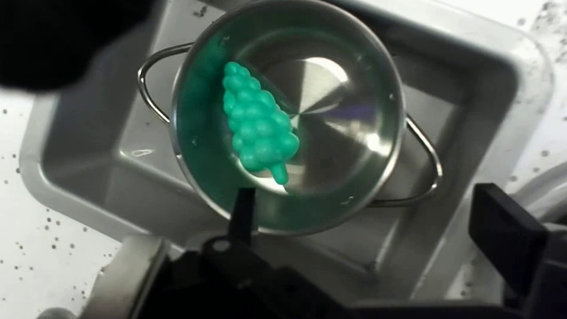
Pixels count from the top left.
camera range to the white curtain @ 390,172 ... not visible
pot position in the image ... 365,60
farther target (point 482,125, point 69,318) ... point 69,318
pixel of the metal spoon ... metal spoon not found
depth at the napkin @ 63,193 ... not in this picture
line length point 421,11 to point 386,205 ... 9.8cm
